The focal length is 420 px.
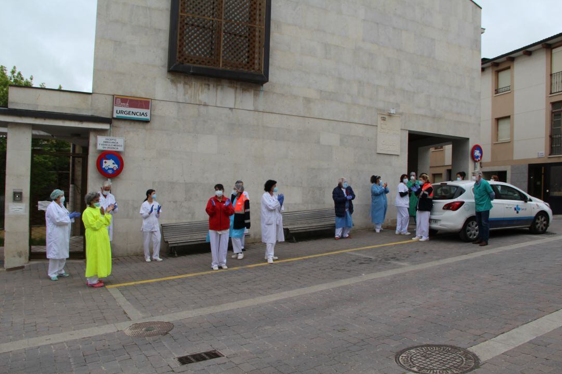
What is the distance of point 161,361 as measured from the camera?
4368 mm

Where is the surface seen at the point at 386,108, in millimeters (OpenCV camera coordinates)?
(3706, -2753, 14662)

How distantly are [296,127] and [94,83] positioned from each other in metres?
5.68

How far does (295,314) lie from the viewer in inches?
229

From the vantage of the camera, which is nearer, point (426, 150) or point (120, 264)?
point (120, 264)

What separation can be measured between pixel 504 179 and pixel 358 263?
21.3 m

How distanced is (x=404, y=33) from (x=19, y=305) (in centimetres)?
1427

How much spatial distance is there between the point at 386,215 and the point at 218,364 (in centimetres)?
1133

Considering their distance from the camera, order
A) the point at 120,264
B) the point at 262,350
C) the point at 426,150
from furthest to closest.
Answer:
the point at 426,150, the point at 120,264, the point at 262,350

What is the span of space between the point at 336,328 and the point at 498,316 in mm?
2085

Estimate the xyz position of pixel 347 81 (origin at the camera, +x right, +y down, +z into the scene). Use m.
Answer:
(2.20, -3.50, 13.85)

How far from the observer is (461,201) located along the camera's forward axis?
11.1 m

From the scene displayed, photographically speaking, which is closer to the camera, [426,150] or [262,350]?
[262,350]

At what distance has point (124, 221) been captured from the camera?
10.6 metres

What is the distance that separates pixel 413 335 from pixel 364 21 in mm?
12004

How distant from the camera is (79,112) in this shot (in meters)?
10.2

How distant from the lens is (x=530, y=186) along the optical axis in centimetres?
2417

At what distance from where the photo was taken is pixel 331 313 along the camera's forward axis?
5782 mm

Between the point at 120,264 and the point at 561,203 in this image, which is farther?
the point at 561,203

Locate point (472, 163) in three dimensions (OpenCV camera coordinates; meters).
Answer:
(7.85, -0.95, 17.11)

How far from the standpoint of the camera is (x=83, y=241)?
11743mm

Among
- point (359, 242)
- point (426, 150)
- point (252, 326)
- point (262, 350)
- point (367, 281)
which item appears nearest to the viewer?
point (262, 350)

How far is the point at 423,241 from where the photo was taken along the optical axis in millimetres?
11790
